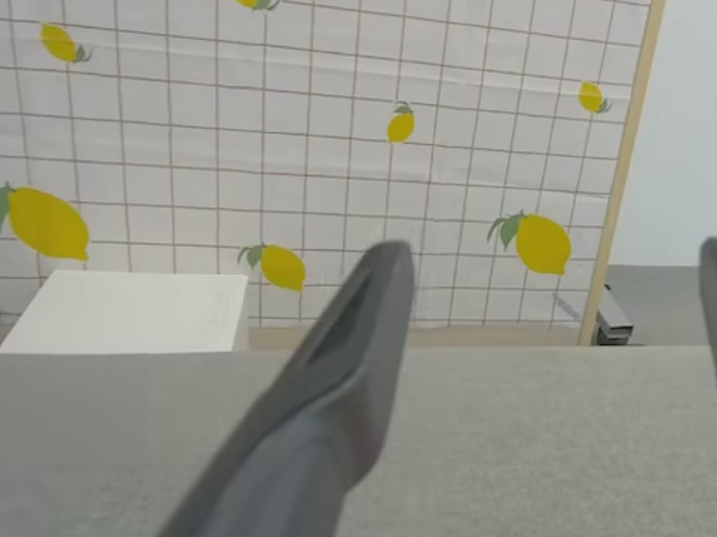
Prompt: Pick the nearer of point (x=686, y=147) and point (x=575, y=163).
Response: Point (x=575, y=163).

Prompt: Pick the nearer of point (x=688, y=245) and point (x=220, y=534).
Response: Point (x=220, y=534).

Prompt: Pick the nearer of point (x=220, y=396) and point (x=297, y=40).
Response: Point (x=220, y=396).

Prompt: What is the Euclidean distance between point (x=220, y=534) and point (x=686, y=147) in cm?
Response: 113.5 cm.

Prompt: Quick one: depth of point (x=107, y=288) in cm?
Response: 91.6 cm.

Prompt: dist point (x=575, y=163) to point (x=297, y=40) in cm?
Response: 36.4 cm.

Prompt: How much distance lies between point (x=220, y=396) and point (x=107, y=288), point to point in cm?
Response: 55.7 cm.

